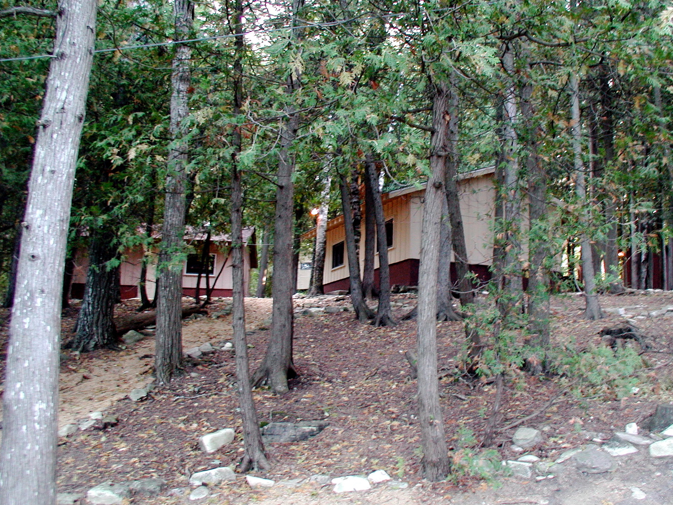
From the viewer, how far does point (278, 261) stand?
29.7ft

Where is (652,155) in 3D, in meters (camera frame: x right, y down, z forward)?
(4.67, -1.44, 8.02)

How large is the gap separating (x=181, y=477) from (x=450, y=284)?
8252 mm

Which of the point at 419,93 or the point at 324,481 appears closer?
the point at 324,481

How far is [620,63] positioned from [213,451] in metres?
6.55

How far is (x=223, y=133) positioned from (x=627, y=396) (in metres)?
5.83

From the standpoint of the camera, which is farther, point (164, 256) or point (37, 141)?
point (164, 256)

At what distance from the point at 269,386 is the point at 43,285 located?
4529 millimetres

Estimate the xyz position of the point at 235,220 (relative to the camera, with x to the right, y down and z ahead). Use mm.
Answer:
(-1312, -418, 7016)

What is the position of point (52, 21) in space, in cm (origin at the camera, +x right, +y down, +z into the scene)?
(-424, -345, 809)

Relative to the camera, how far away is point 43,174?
5.06 m

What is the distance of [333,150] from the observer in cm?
719

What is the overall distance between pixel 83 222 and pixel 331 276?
1631cm

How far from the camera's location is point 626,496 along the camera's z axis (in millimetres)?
4770

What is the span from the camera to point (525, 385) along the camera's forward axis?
677cm

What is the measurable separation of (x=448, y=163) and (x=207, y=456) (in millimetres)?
5452

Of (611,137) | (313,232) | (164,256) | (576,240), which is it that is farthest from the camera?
(313,232)

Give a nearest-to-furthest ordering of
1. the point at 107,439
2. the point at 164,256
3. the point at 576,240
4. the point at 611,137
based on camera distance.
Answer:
the point at 576,240
the point at 107,439
the point at 164,256
the point at 611,137

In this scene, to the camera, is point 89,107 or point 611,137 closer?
point 89,107

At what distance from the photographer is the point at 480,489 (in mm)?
5254

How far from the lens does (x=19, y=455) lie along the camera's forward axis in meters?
4.71

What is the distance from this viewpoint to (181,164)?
7.26 metres

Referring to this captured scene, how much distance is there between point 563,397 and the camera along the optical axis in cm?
650
